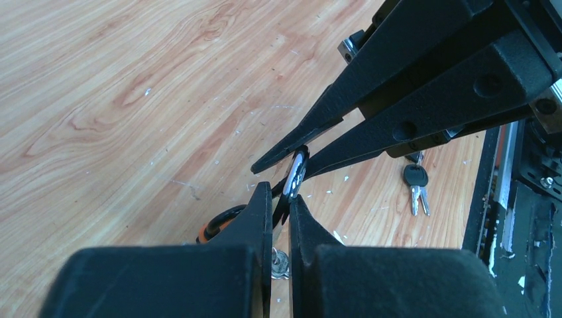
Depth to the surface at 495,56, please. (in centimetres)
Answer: 8.3
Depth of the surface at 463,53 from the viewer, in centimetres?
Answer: 9.5
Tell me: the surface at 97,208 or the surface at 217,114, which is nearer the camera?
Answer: surface at 97,208
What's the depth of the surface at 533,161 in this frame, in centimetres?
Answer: 36.4
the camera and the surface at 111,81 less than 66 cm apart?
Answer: yes
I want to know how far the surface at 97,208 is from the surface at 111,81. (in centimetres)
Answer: 12.3
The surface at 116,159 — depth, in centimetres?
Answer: 23.6
